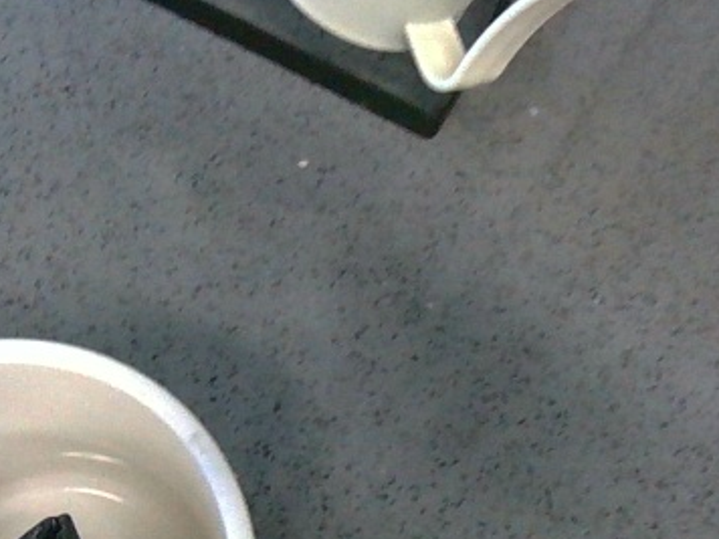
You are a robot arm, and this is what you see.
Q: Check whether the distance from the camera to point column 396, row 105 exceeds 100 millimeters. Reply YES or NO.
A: YES
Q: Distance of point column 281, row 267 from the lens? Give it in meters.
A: Maybe 0.29 meters.
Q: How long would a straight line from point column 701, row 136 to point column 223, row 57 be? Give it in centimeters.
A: Just about 21 centimeters.
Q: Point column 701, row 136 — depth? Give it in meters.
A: 0.37 meters, roughly.
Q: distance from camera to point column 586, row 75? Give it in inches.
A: It's 15 inches away.
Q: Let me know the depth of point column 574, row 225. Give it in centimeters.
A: Roughly 33 centimeters.
